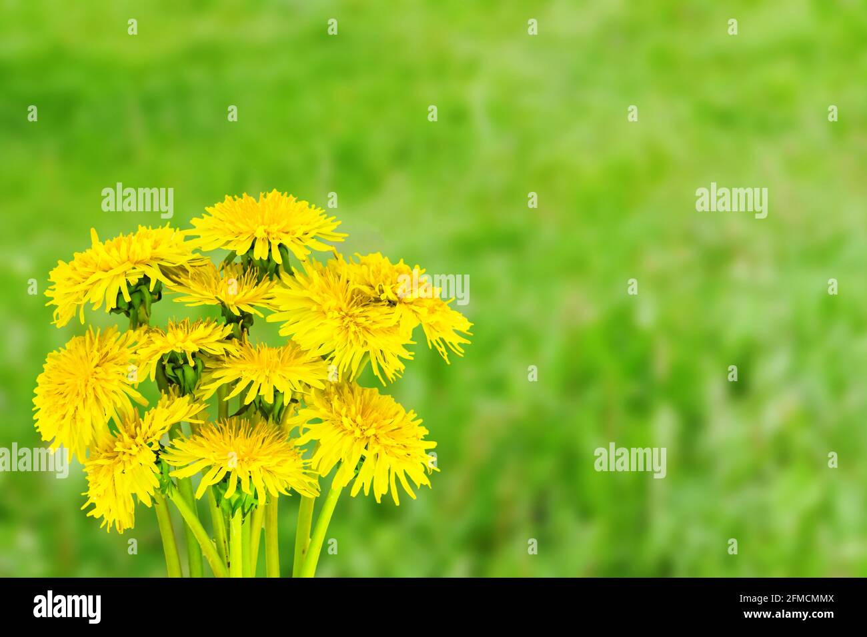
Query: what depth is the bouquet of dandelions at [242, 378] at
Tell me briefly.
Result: 393 millimeters from the camera.
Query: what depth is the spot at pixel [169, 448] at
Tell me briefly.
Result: 392 millimeters from the camera.
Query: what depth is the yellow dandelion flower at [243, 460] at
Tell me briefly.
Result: 383 millimeters from the camera.
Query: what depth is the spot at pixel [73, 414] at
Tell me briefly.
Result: 388 millimeters from the camera.
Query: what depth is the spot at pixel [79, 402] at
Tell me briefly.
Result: 388 millimeters from the camera.
